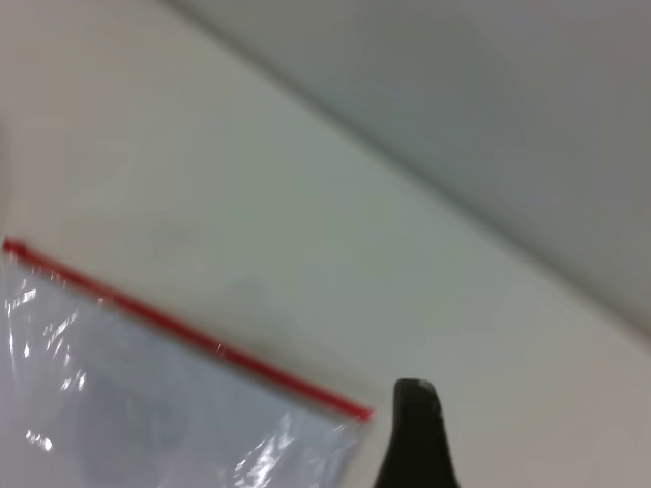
pixel (413, 46) distance from viewpoint: 0.440 m
pixel (165, 360) camera range: 0.472 m
d(pixel (165, 360), pixel (413, 46)): 0.291 m
measured distance pixel (24, 20) to pixel (535, 120): 0.498 m
